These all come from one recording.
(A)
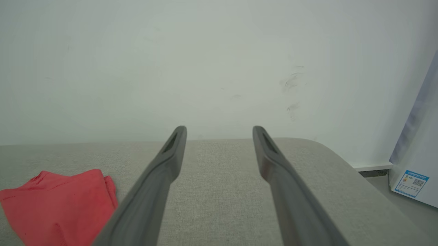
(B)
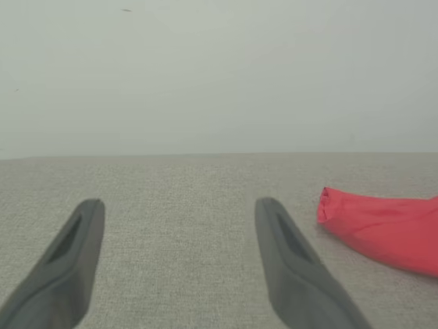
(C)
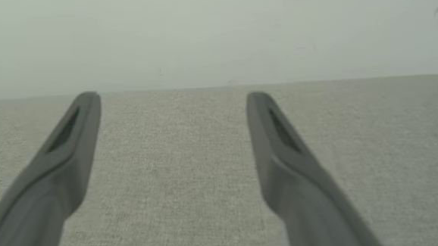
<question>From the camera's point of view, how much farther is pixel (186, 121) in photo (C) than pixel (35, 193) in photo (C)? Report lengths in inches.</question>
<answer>13.1</answer>
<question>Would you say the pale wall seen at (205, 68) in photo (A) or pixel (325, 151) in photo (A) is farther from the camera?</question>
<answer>pale wall seen at (205, 68) in photo (A)</answer>
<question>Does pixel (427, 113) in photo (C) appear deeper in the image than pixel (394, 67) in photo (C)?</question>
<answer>no</answer>
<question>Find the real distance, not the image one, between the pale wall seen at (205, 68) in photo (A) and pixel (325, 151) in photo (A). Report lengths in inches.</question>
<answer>16.8</answer>
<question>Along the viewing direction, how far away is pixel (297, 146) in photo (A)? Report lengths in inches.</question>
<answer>16.6</answer>
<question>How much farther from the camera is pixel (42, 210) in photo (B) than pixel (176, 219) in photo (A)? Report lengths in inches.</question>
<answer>5.5</answer>
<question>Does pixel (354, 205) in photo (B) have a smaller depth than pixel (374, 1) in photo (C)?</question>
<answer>yes</answer>
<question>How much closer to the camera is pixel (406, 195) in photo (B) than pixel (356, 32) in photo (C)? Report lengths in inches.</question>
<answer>10.0</answer>
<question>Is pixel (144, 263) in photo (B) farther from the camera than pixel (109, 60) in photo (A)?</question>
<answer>no</answer>
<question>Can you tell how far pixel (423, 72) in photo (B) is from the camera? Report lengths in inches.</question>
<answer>25.6</answer>
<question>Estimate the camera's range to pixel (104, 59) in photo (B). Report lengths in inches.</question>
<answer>25.0</answer>
